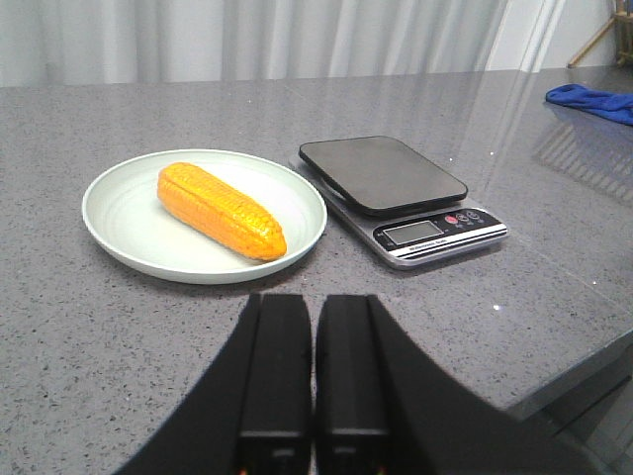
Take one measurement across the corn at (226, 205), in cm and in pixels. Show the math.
Actual span: about 4.3 cm
Edge pixels: (209, 235), (236, 189)
Span in the image = sqrt((236 - 209)^2 + (235 - 189)^2) = 53 px
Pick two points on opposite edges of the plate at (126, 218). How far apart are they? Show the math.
Actual span: about 18.7 cm
Edge pixels: (82, 216), (325, 216)
Span in the image = 325 - 82 = 243 px
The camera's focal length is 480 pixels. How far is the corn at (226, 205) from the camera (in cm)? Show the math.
Depth = focal length * actual span / span in the image = 480 * 4.3 / 53 = 38.9 cm
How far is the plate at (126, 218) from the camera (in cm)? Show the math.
Depth = focal length * actual span / span in the image = 480 * 18.7 / 243 = 36.9 cm
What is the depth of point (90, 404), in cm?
26.5
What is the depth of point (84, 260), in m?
0.362
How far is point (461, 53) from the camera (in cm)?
106.0
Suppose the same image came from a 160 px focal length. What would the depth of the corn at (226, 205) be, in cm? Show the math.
Depth = focal length * actual span / span in the image = 160 * 4.3 / 53 = 13.0 cm
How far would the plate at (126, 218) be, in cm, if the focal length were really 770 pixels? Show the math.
Depth = focal length * actual span / span in the image = 770 * 18.7 / 243 = 59.3 cm
